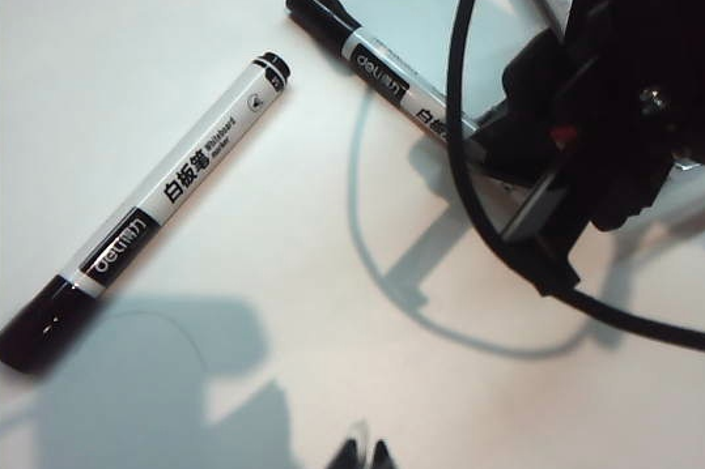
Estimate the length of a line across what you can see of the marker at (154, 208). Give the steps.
True span ≈ 14.2 cm
Endpoints: (9, 364), (287, 67)
Span in the image = √((287 - 9)² + (364 - 67)²) = 407 px
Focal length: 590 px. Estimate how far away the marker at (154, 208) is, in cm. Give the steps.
Distance = focal length · true span / span in the image = 590 · 14.2 / 407 = 20.6 cm
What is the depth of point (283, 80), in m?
0.239
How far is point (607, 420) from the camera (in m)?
0.238
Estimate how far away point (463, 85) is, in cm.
26.6
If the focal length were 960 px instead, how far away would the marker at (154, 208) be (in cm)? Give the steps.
Distance = focal length · true span / span in the image = 960 · 14.2 / 407 = 33.5 cm
